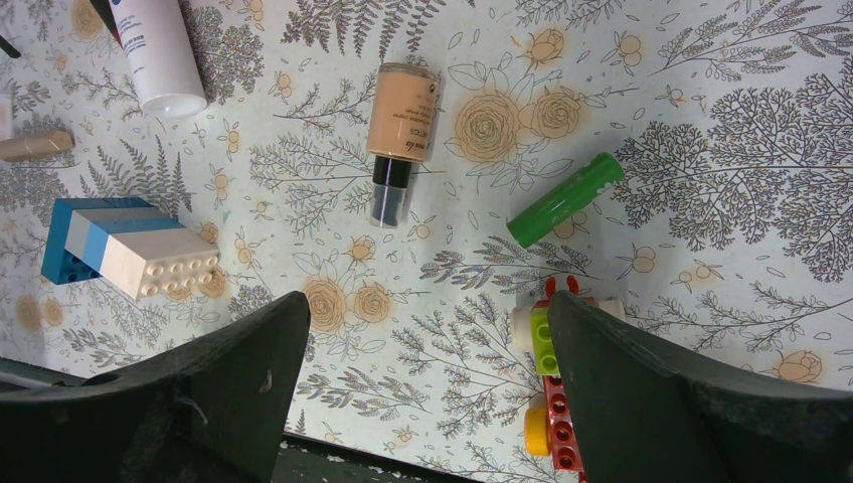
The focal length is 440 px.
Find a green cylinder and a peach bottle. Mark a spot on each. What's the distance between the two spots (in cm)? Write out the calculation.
Green cylinder: at (566, 199), depth ≈ 24.0 cm
Peach bottle: at (400, 125), depth ≈ 25.0 cm
Gap in the image plane ≈ 10.2 cm
Depth gap = 25.0 - 24.0 = 1.0 cm
Distance = sqrt(gap in the image plane^2 + depth gap^2) = sqrt(10.2^2 + 1.0^2) = 10.2 cm
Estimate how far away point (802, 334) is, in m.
0.22
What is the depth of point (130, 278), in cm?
29.6
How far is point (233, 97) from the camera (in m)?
0.33
